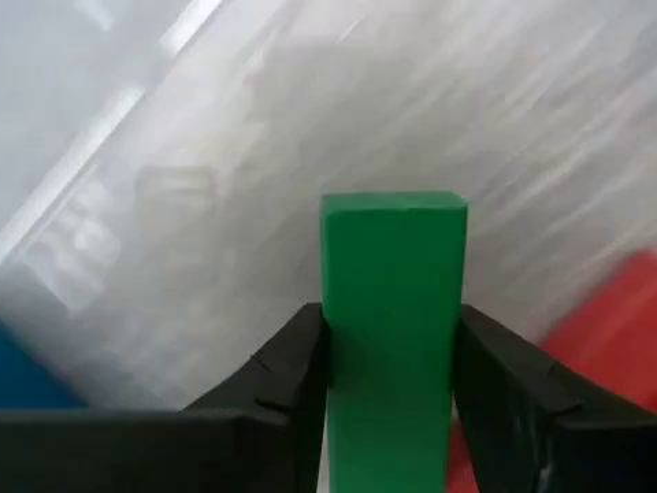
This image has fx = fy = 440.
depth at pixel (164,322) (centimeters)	12.8
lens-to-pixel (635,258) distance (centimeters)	12.5
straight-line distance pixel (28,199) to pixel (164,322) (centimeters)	4.8
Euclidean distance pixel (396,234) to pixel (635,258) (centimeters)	8.4
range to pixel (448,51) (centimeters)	10.8
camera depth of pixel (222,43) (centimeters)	10.6
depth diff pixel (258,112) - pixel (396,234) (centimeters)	2.3
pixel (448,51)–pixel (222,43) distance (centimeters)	5.5
